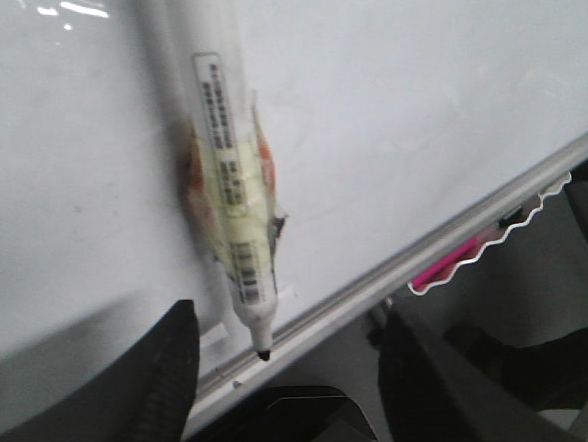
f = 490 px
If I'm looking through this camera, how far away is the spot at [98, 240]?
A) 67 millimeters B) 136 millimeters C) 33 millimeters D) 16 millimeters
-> B) 136 millimeters
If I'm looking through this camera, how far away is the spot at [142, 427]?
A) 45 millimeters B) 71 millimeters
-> B) 71 millimeters
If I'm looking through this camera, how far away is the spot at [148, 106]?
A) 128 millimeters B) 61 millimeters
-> A) 128 millimeters
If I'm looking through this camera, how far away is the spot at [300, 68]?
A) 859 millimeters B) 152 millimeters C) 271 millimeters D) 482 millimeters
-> B) 152 millimeters
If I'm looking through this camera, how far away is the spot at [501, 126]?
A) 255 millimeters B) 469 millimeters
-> A) 255 millimeters
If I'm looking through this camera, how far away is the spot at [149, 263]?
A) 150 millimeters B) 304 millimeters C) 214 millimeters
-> A) 150 millimeters
